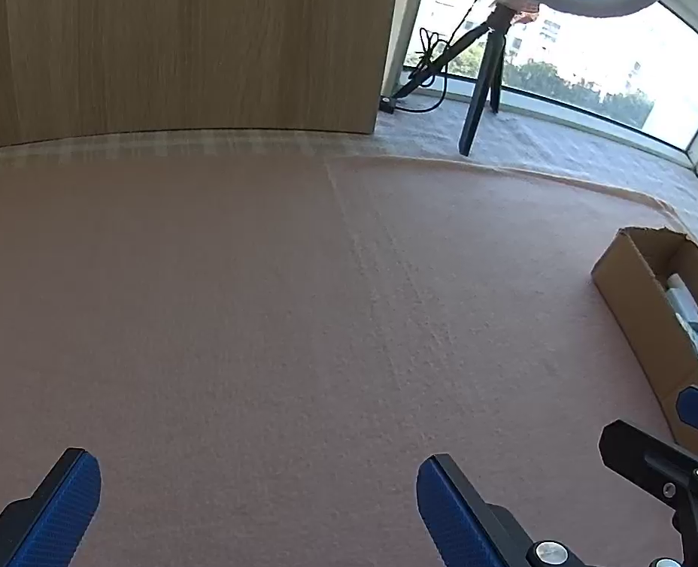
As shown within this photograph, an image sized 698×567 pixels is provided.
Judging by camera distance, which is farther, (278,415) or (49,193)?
(49,193)

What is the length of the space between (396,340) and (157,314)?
0.16m

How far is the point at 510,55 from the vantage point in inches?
26.04

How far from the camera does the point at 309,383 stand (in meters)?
0.28

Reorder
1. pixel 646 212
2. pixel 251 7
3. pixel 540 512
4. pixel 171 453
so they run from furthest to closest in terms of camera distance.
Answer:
pixel 646 212
pixel 251 7
pixel 540 512
pixel 171 453

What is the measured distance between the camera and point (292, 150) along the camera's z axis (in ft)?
1.47

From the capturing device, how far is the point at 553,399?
1.043ft

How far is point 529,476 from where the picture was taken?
0.27 metres

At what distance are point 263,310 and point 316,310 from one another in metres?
0.04

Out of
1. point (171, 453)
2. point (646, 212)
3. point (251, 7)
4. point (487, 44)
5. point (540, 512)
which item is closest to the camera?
point (171, 453)

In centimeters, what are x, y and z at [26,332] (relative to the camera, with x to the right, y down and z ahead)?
(-20.7, 2.9, 24.6)

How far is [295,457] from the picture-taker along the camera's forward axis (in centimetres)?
24.4

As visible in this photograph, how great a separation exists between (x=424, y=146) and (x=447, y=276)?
0.695 ft

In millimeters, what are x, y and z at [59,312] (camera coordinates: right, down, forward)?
(-191, 16, 263)

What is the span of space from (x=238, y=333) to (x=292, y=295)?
0.05m

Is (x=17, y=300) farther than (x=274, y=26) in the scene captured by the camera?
No

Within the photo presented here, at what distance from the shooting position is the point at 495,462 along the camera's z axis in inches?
10.73

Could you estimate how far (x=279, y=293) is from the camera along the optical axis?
31.9 cm

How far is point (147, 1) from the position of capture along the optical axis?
342 mm

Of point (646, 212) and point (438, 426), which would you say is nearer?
point (438, 426)

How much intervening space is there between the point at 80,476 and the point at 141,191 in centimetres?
32.6

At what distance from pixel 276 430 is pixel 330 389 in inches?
1.74

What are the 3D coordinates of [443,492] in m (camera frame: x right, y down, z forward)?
(0.023, 0.046, 0.096)
